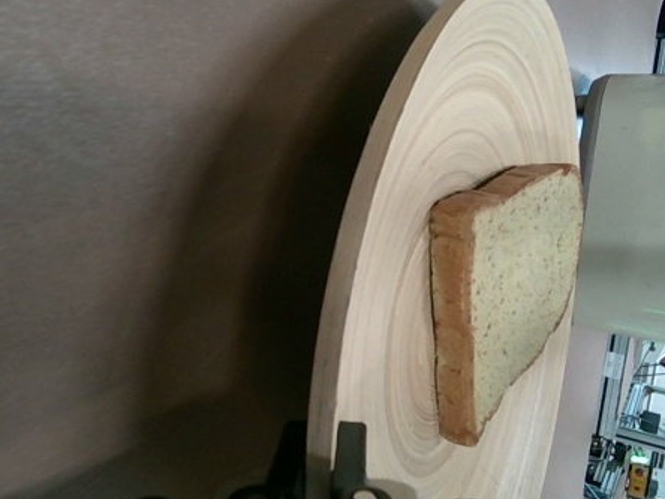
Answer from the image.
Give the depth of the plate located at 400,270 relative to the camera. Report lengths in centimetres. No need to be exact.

19 centimetres

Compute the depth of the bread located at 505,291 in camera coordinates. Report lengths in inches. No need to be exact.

9 inches

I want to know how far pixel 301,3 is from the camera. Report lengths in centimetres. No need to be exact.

17 centimetres

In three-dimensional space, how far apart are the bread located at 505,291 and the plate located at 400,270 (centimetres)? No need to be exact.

7 centimetres

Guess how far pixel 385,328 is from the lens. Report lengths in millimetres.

184 millimetres

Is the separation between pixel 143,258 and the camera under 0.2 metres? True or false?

True

